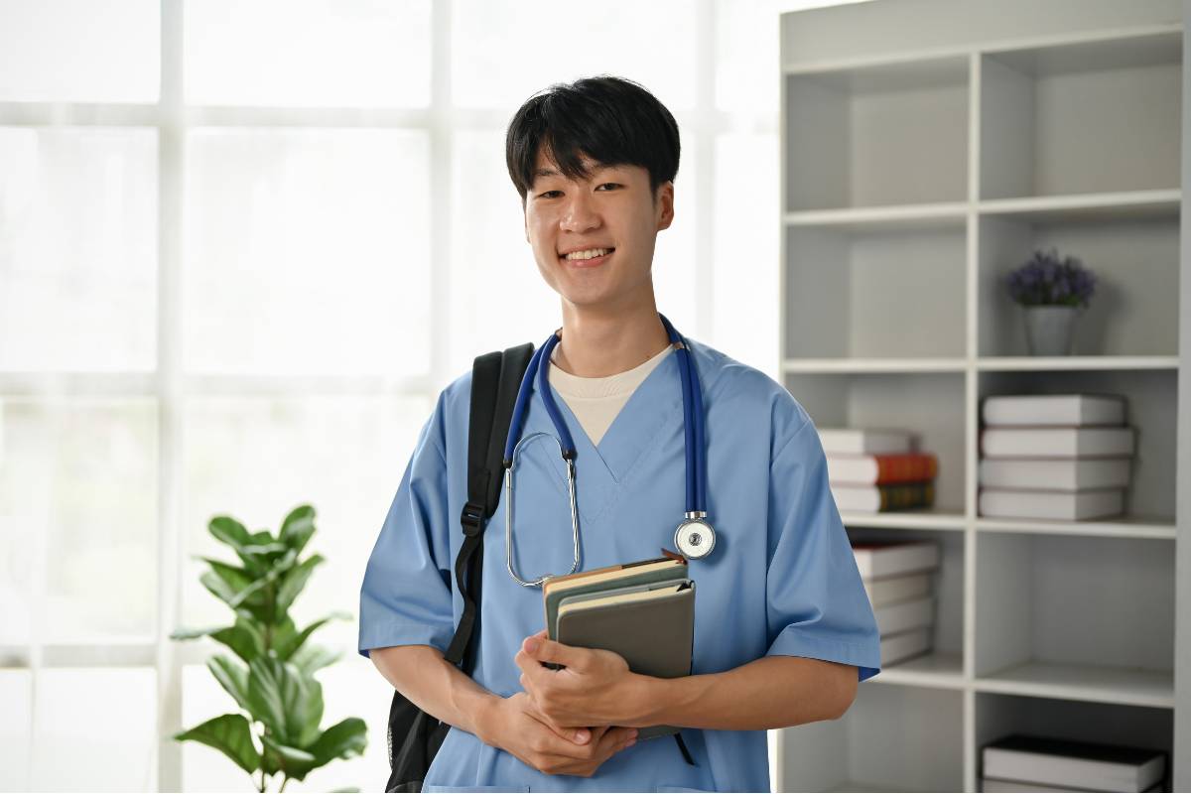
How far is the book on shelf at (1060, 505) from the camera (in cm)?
267.4
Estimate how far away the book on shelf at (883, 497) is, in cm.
284.8
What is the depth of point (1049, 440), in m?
2.672
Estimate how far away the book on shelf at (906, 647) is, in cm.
288.5
